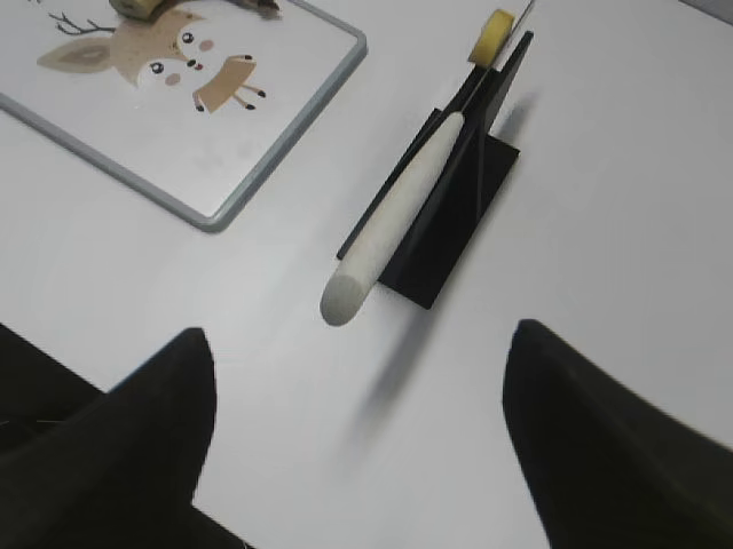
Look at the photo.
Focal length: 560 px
| tool tip to the slice at pixel 495,34 | 0.258 metres |
| required lateral move for the handle at pixel 395,216 | right |
